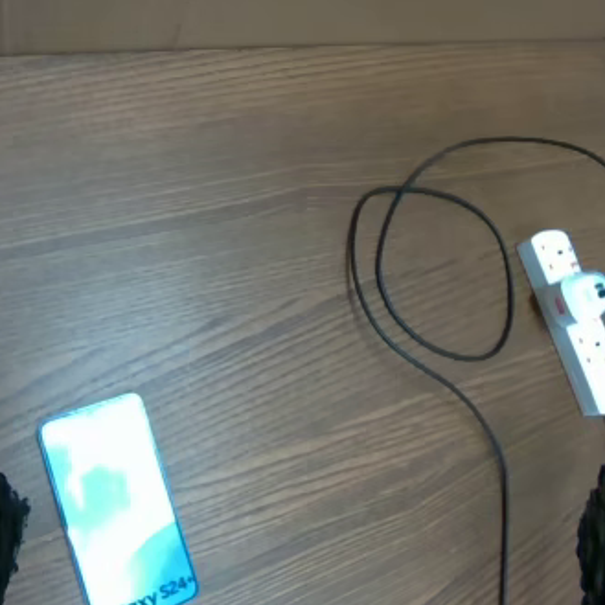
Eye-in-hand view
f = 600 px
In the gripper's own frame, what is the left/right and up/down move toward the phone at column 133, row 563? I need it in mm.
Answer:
127 left; 292 down
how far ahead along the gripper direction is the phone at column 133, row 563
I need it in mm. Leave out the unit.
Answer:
230
